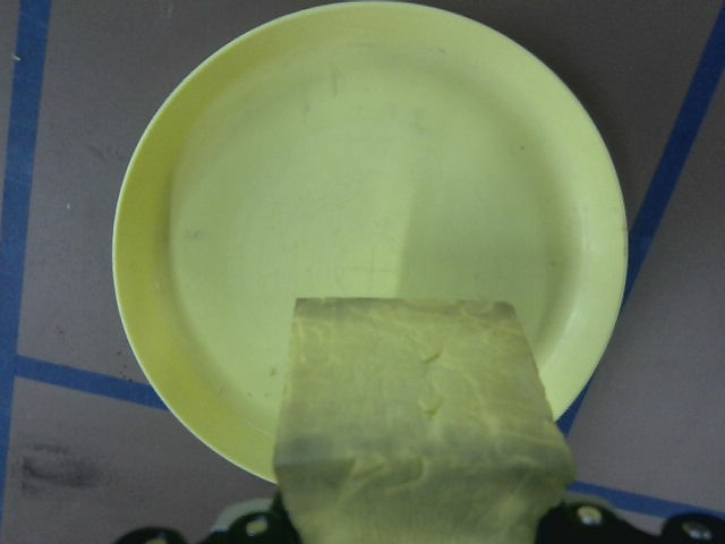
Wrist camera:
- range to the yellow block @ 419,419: 4.3 in
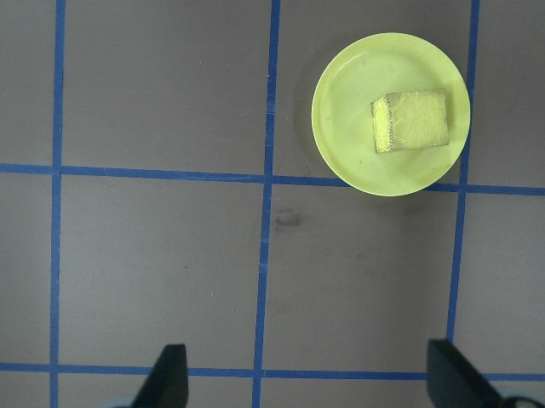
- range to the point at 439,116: 16.1 in
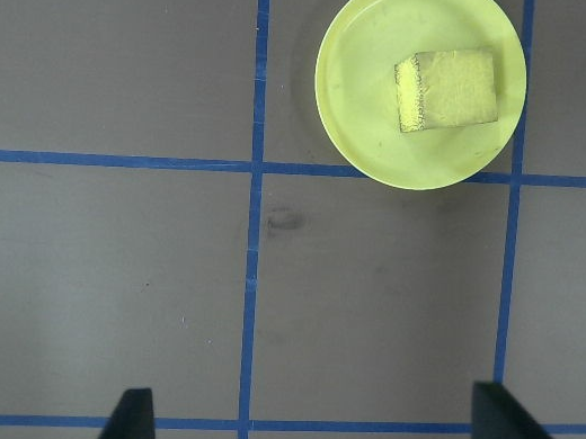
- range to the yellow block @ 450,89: 16.0 in
